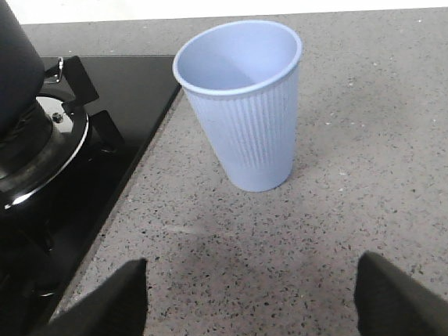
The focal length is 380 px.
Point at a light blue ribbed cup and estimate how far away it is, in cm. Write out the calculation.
Position in the image: (237, 70)
Edge pixels: (220, 25), (293, 163)
Size in the image = sqrt((293 - 220)^2 + (163 - 25)^2) = 156 px
Real size: about 11.4 cm
Depth = focal length * real size / size in the image = 380 * 11.4 / 156 = 27.8 cm
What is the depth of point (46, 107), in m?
0.408
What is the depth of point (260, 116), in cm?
23.6
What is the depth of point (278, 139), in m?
0.260
